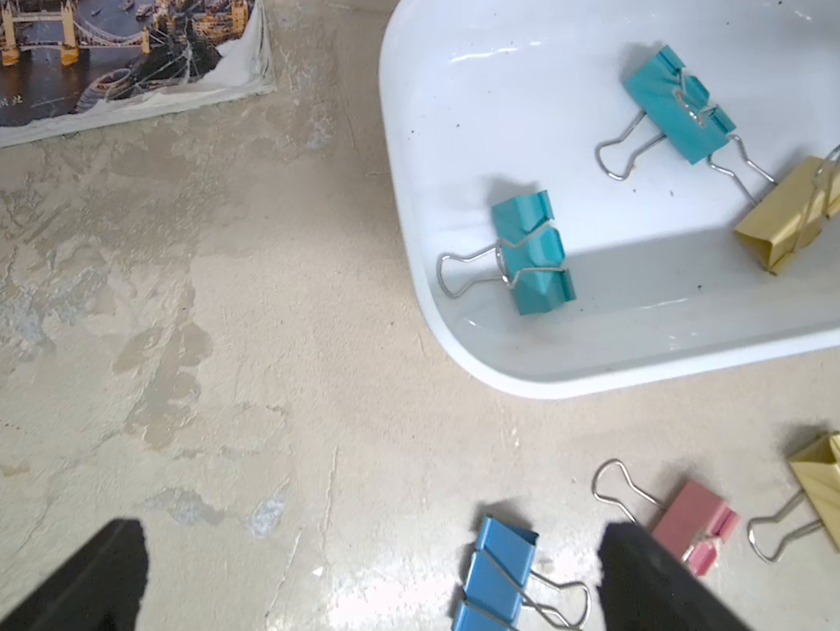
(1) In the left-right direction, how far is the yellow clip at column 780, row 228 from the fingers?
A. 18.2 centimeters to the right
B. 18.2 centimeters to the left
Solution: A
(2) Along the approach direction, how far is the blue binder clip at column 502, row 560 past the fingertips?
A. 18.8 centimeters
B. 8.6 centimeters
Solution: B
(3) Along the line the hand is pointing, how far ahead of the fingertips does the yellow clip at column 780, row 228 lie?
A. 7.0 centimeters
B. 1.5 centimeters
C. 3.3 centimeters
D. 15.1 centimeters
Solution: D
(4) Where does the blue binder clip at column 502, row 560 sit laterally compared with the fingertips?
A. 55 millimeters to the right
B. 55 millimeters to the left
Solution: A
